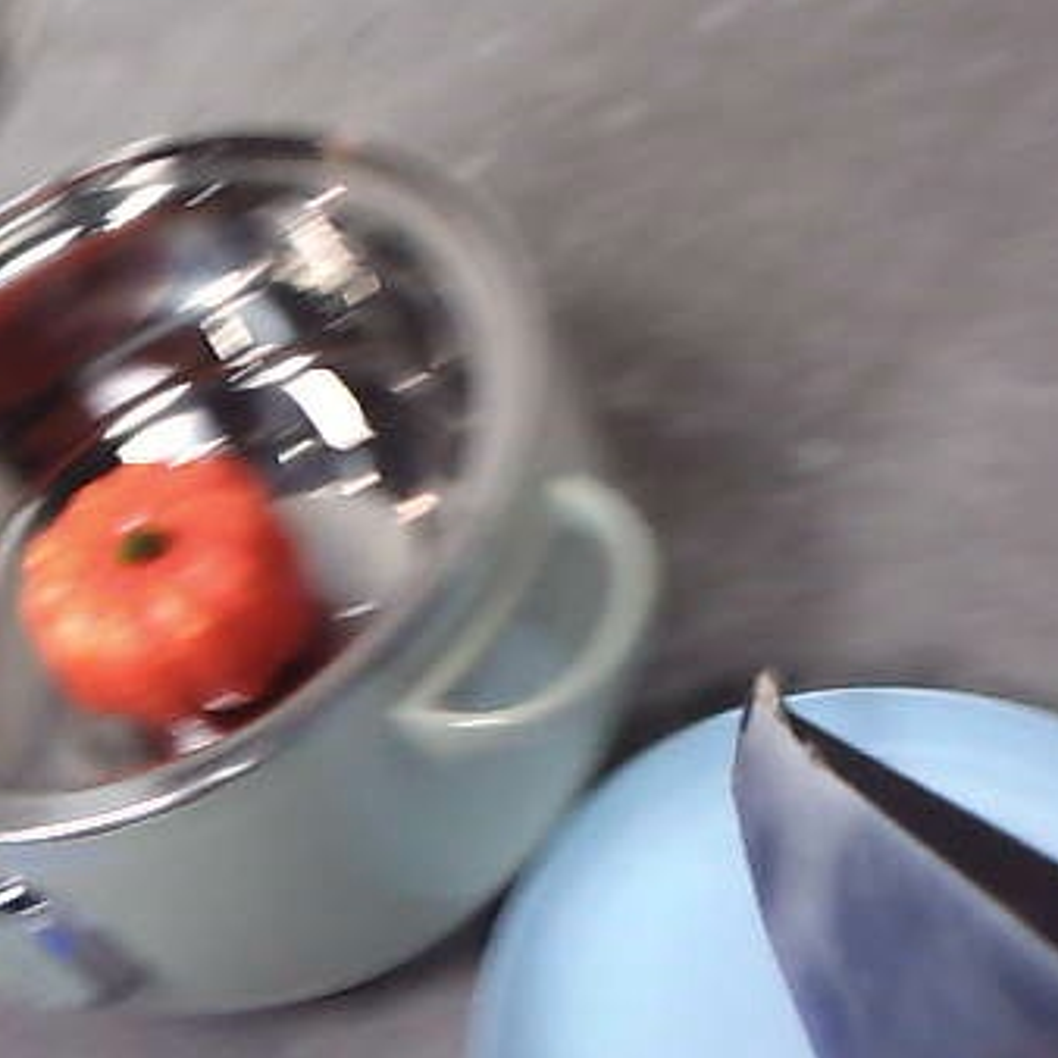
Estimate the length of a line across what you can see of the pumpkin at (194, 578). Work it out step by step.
Actual size ≈ 7.7 cm
Edges: (40, 661), (288, 529)
Apparent size = √((288 - 40)² + (661 - 529)²) = 281 px
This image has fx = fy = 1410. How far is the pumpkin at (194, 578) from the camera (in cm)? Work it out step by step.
Distance = focal length · actual size / apparent size = 1410 · 7.7 / 281 = 38.6 cm
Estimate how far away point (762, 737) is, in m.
0.130
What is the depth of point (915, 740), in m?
0.371
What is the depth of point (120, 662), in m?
0.376
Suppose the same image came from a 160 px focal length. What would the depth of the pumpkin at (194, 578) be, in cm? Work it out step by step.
Distance = focal length · actual size / apparent size = 160 · 7.7 / 281 = 4.4 cm
